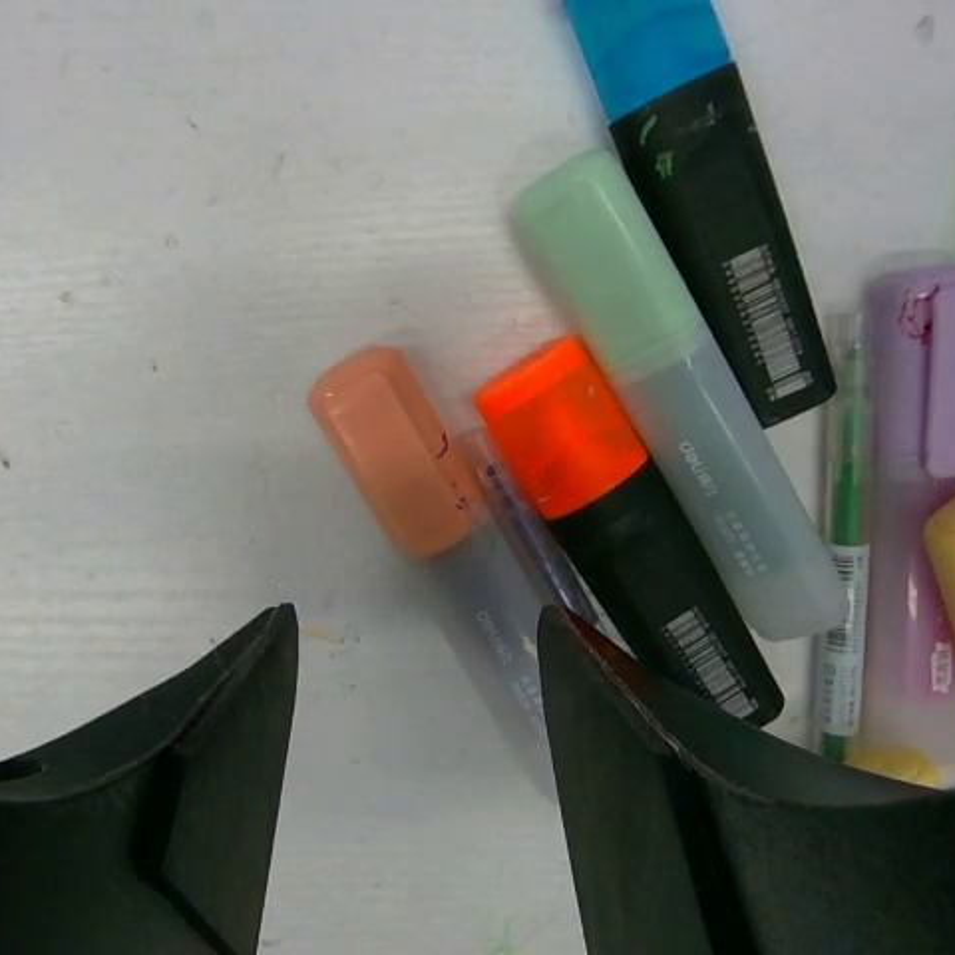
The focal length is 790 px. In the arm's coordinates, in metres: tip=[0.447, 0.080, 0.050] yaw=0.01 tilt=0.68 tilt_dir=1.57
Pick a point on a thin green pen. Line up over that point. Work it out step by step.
Thin green pen: at (852, 406)
Spot straight below the gripper: (416, 551)
Error right in the image ≈ 0.099 m
Error up in the image ≈ 0.031 m
Image right, in the arm's axes = (cos(yaw), sin(yaw)) = (cos(0.01), sin(0.01)) = (1.000, 0.010)
Image up, in the arm's axes = (-sin(yaw), cos(yaw)) = (-0.010, 1.000)
Move = error right · image right + error up · image up = 0.099 · (1.000, 0.010) + 0.031 · (-0.010, 1.000) = (0.099, 0.032) m
New position = tip + move = (0.447, 0.080) + (0.099, 0.032) = (0.546, 0.112) m
Distance to move = √(0.099² + 0.032²) = 0.104 m
Lined up before moving (within 0.02 m)? 0.104 ≥ 0.02, so no
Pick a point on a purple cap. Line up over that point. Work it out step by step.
Purple cap: at (936, 317)
Spot straight below the gripper: (416, 551)
Error right in the image ≈ 0.112 m
Error up in the image ≈ 0.051 m
Image right, in the arm's axes = (cos(yaw), sin(yaw)) = (cos(0.01), sin(0.01)) = (1.000, 0.010)
Image up, in the arm's axes = (-sin(yaw), cos(yaw)) = (-0.010, 1.000)
Move = error right · image right + error up · image up = 0.112 · (1.000, 0.010) + 0.051 · (-0.010, 1.000) = (0.111, 0.052) m
New position = tip + move = (0.447, 0.080) + (0.111, 0.052) = (0.558, 0.132) m
Distance to move = √(0.111² + 0.052²) = 0.123 m
Lined up before moving (within 0.02 m)? 0.123 ≥ 0.02, so no
